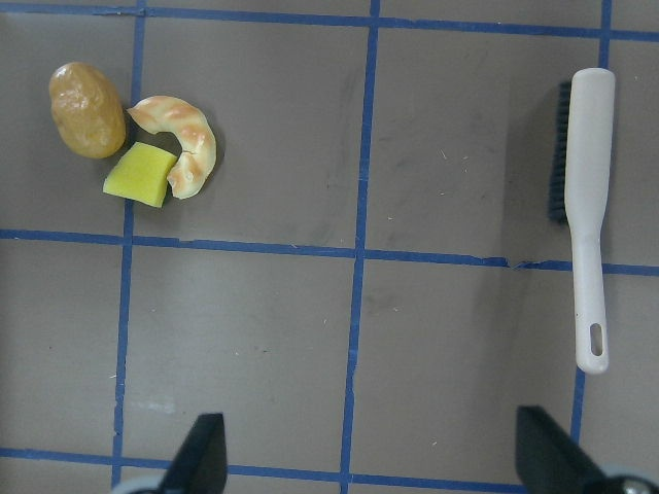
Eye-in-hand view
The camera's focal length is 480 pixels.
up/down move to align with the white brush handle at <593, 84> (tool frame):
up: 178 mm
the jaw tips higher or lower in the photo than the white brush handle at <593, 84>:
lower
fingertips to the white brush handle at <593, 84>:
416 mm
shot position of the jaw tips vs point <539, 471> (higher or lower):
higher
